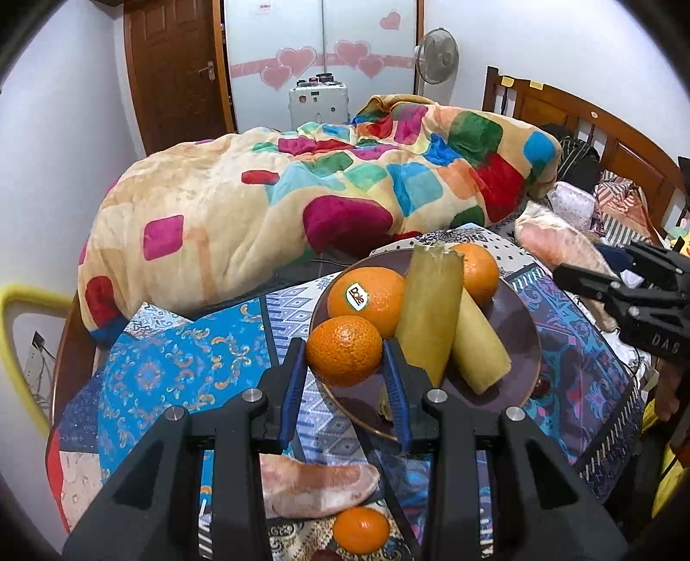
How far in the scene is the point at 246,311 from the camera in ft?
0.818

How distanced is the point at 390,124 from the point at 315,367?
0.977 metres

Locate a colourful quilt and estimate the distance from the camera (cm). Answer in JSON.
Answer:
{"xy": [302, 203], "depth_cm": 39.9}

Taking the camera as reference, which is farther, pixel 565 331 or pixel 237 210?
pixel 237 210

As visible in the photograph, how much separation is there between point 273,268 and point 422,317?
0.299 metres

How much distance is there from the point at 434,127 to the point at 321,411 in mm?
767

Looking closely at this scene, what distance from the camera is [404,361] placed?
95 millimetres

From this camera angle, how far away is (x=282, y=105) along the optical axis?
1.577 m

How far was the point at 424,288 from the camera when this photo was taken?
15.0cm

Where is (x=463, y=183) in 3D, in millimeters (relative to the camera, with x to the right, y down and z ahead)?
(258, -209, 515)

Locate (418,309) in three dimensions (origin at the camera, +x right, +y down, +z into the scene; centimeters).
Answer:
(4.2, 1.8, 15.0)

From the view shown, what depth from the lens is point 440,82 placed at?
1361 mm

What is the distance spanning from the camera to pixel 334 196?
406 millimetres

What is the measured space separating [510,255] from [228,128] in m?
1.921

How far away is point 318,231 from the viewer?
39.9 cm

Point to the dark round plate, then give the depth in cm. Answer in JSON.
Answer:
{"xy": [522, 319], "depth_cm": 20.1}

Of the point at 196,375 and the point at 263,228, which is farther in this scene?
the point at 263,228

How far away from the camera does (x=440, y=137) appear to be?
2.127ft

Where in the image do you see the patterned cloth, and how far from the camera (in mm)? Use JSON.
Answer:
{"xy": [181, 367], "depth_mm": 199}

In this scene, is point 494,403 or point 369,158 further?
point 369,158
